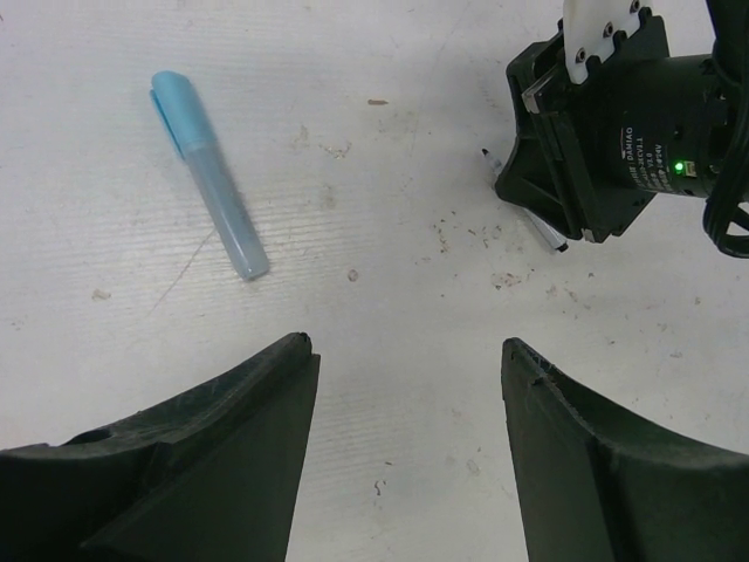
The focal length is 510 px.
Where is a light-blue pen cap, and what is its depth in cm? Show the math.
Pixel: (172, 90)
Edges: (161, 72), (198, 144)
Size in pixels = √((198 − 161)² + (144 − 72)²) = 81 px
Real size ≈ 4.2 cm
Distance from the camera = focal length × real size ÷ size in pixels = 510 × 4.2 ÷ 81 = 26.4 cm
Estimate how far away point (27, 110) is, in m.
0.265
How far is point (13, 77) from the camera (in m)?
0.264
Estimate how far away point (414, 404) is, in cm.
31.7
